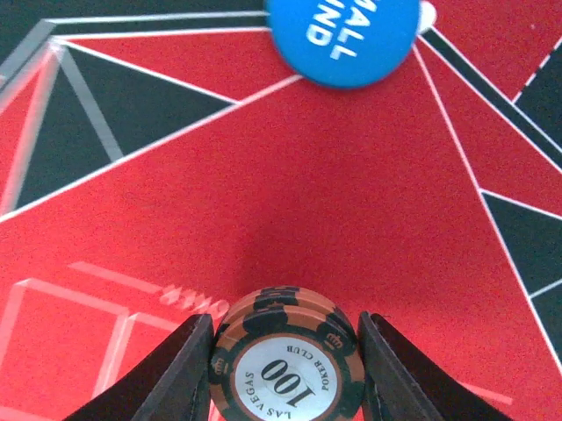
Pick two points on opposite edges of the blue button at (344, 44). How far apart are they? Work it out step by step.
Actual span ~ 4.4 cm
Edges: (276, 44), (412, 44)
Apparent span = 412 - 276 = 136 px
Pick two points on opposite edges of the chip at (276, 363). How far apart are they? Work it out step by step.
Actual span ~ 3.7 cm
Edges: (210, 363), (362, 363)
Apparent span = 362 - 210 = 152 px
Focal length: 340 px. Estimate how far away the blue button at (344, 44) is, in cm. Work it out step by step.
Depth = focal length * actual span / apparent span = 340 * 4.4 / 136 = 11.0 cm
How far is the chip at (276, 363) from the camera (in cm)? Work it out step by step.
Depth = focal length * actual span / apparent span = 340 * 3.7 / 152 = 8.3 cm
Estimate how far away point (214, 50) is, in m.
0.109
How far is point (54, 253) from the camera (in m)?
0.111
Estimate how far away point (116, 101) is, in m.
0.109
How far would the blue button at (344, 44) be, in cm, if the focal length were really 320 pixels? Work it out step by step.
Depth = focal length * actual span / apparent span = 320 * 4.4 / 136 = 10.4 cm
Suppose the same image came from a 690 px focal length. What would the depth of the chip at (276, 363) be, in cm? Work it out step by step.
Depth = focal length * actual span / apparent span = 690 * 3.7 / 152 = 16.8 cm
